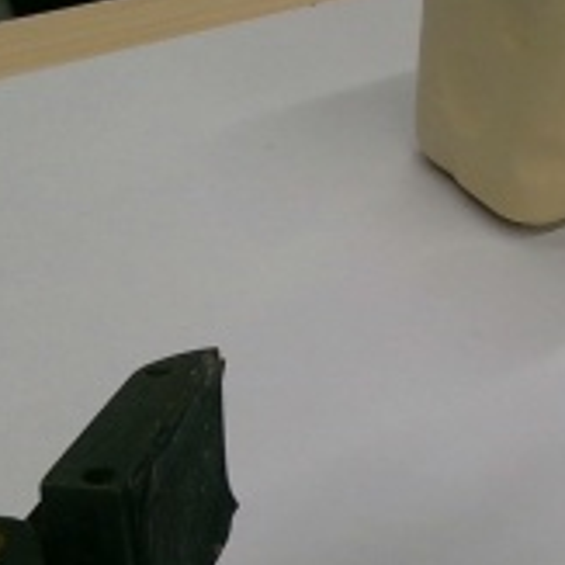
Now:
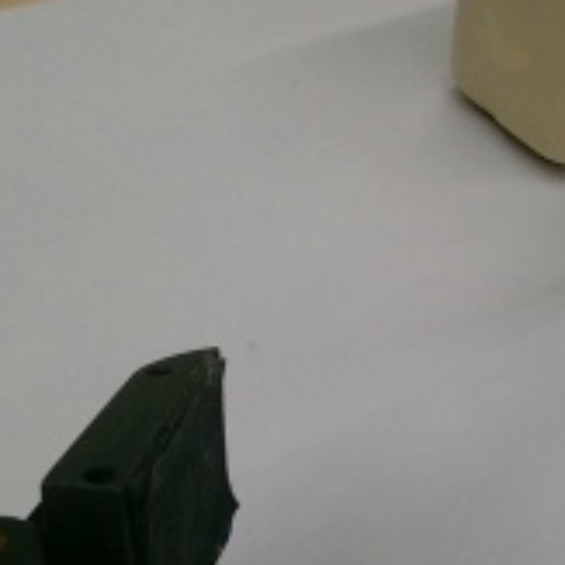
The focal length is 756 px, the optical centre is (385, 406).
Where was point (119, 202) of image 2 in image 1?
[98, 263]
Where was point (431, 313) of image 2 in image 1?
[393, 366]
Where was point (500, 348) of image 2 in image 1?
[459, 398]
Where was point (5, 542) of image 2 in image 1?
on the gripper
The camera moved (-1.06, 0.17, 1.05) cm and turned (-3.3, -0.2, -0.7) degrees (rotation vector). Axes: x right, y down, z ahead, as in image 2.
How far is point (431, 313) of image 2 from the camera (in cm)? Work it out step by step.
Match in image 1: (393, 366)
Lens distortion: small
With the camera's turn undone = (393, 366) rotated by (3.3, 0.2, 0.7) degrees = (396, 322)
Shift in x = 396 - 431 = -35 px
Pixels from centre = 396 - 385 = 11 px
Depth = (focal length × move right - pixels from centre × move ahead) / shift = (756 × (-1.06) - 11 × 1.05) / (-35) = (-801.36 - 11.55) / (-35) = -812.91 / (-35) = 23.2 cm
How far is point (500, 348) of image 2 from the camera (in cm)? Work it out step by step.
Match in image 1: (459, 398)
Lens distortion: small
With the camera's turn undone = (459, 398) rotated by (3.3, 0.2, 0.7) degrees = (462, 355)
Shift in x = 462 - 500 = -38 px
Pixels from centre = 462 - 385 = 77 px
Depth = (focal length × move right - pixels from centre × move ahead) / shift = (756 × (-1.06) - 77 × 1.05) / (-38) = (-801.36 - 80.85) / (-38) = -882.21 / (-38) = 23.2 cm
